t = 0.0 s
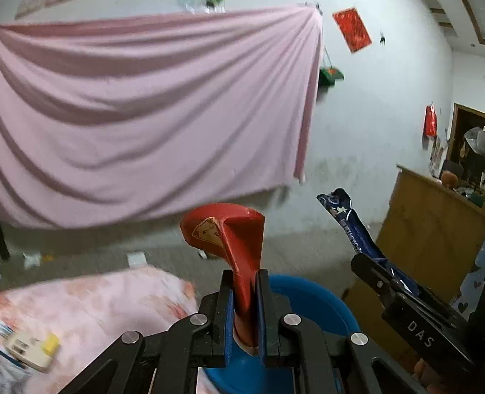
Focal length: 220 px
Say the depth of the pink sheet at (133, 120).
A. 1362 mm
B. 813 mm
B.
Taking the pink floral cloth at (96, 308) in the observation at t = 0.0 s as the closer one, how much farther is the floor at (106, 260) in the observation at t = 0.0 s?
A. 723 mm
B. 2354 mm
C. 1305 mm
A.
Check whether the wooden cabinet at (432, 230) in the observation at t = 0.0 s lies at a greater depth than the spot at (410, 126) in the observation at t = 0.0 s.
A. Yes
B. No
B.
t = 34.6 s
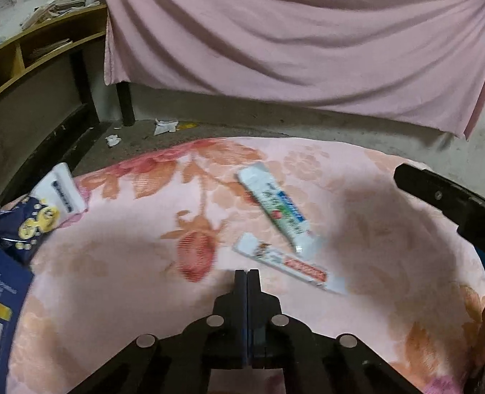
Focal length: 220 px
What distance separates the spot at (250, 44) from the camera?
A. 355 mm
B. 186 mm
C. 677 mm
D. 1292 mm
C.
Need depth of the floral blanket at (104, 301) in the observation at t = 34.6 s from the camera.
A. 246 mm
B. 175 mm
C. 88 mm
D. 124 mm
C.
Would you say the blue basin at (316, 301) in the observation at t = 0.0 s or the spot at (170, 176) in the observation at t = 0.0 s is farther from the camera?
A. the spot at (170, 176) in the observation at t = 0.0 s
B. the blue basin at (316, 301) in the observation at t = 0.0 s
A.
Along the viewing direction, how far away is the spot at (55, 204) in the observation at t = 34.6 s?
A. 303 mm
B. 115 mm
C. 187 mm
B.
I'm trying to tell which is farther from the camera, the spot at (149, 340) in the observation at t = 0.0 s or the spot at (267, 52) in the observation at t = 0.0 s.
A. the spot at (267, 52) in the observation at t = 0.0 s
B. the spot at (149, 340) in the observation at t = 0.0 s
A.
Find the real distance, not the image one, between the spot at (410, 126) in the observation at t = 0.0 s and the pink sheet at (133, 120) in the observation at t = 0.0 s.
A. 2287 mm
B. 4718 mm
A.
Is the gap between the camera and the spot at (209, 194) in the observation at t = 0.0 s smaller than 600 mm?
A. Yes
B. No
B.
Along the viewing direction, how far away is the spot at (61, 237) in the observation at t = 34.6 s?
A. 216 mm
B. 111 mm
B.
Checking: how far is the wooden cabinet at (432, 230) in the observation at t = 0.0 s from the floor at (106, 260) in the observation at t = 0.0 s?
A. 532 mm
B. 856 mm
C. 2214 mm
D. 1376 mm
D.
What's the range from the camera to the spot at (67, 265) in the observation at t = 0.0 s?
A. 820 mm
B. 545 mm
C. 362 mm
A.
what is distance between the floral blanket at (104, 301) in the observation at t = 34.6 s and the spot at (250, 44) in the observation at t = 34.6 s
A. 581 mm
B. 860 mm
B.
